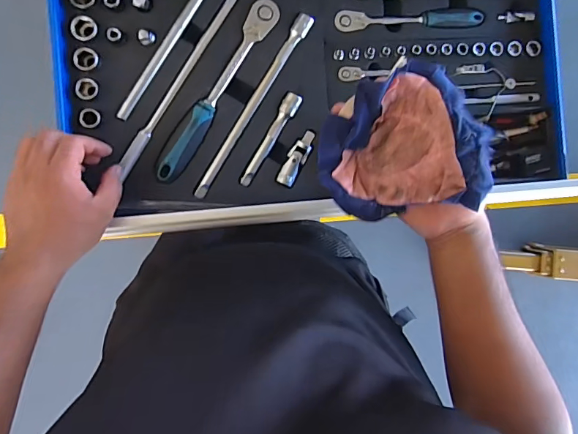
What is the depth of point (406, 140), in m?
0.36
